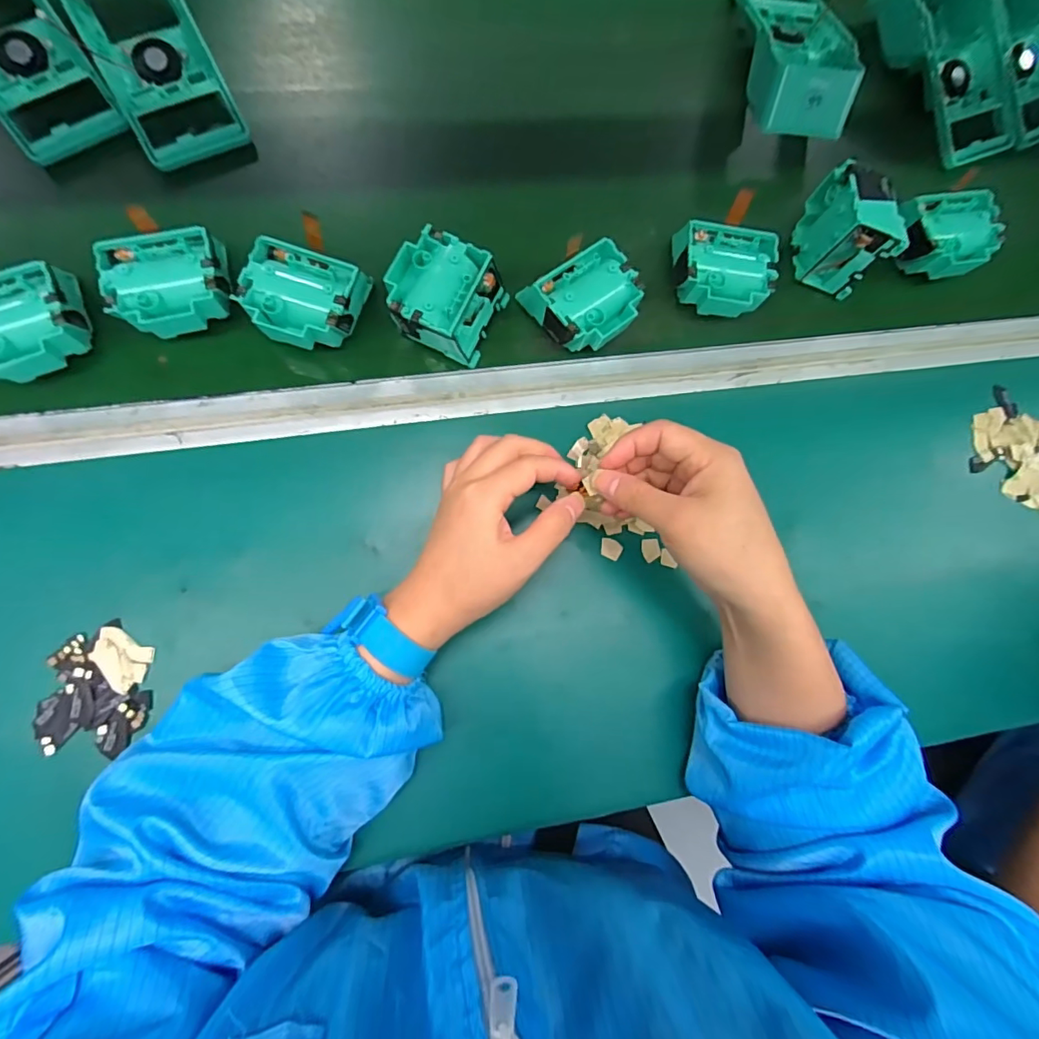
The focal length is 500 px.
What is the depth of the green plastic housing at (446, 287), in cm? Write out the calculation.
Endpoints: (395, 254), (505, 307)
True size: about 9.2 cm
Apparent size = sqrt((505 - 395)^2 + (307 - 254)^2) = 122 px
Distance = focal length * true size / apparent size = 500 * 9.2 / 122 = 37.7 cm
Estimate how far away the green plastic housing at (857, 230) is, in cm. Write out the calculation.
Endpoints: (794, 274), (894, 194)
True size: about 10.5 cm
Apparent size = sqrt((894 - 794)^2 + (274 - 194)^2) = 128 px
Distance = focal length * true size / apparent size = 500 * 10.5 / 128 = 41.0 cm
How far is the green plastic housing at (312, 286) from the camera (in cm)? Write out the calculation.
Endpoints: (238, 277), (358, 319)
True size: about 9.4 cm
Apparent size = sqrt((358 - 238)^2 + (319 - 277)^2) = 127 px
Distance = focal length * true size / apparent size = 500 * 9.4 / 127 = 37.0 cm
